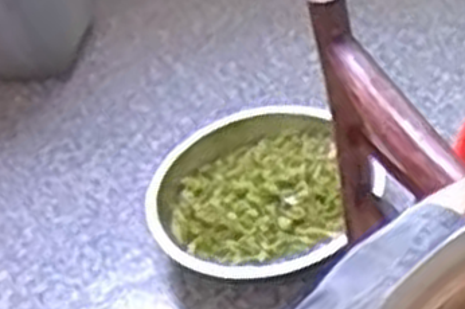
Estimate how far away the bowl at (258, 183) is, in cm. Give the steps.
Edge pixels: (144, 207), (343, 207)
Actual span ≈ 23.8 cm
Apparent span = 343 - 144 = 199 px
Focal length ≈ 1020 px
Depth = focal length * actual span / apparent span = 1020 * 23.8 / 199 = 122.0 cm
